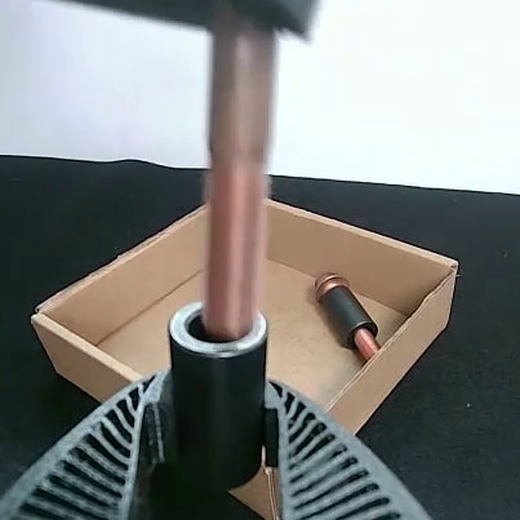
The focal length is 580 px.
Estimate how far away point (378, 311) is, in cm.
38.0
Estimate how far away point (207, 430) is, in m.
0.117
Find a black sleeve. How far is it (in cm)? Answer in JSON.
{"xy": [216, 389], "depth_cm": 11.0}
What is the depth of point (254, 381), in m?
0.113
